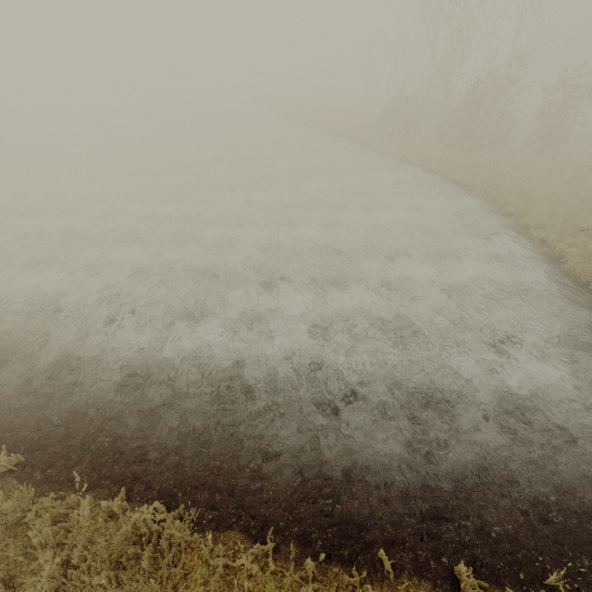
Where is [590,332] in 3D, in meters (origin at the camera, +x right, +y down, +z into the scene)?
(8.65, 1.07, 8.69)

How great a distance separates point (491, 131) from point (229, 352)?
2552 cm

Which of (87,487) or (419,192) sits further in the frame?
(419,192)

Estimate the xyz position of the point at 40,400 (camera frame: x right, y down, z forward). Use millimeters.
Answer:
(-6015, 2469, 6961)

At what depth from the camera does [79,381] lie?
7.40 metres

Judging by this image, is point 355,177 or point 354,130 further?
point 354,130

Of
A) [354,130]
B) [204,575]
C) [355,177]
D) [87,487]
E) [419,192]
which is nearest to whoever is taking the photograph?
[204,575]

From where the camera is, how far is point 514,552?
189 inches

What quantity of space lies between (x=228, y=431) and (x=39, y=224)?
1548 cm

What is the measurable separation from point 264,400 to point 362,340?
331 centimetres

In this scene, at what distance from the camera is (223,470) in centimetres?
579

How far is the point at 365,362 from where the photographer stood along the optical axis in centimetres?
796

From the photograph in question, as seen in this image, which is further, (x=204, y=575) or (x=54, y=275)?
(x=54, y=275)

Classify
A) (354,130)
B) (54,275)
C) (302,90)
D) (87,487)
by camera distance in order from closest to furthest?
(87,487) → (54,275) → (354,130) → (302,90)

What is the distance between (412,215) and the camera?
623 inches

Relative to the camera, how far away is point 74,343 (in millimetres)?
8406

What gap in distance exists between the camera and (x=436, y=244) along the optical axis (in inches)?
522

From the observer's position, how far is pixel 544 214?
13.9 meters

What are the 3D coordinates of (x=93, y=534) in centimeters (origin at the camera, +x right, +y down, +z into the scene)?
(-340, 401, 498)

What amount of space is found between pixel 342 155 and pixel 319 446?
24.0m

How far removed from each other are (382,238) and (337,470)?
10621 millimetres

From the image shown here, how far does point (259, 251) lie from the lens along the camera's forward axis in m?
12.9
